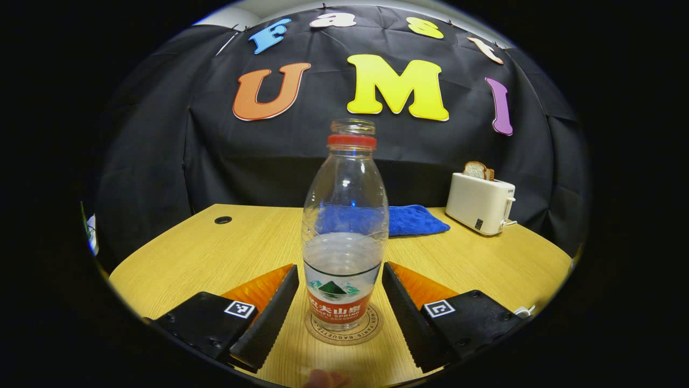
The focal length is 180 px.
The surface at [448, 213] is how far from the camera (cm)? about 45.0 centimeters
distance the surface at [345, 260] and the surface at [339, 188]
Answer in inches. about 1.9 inches
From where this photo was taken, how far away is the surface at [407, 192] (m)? about 0.496 meters
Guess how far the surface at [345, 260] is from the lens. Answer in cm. about 9.5 centimeters
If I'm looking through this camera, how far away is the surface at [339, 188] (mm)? about 93 millimeters
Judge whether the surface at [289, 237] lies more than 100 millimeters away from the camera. yes
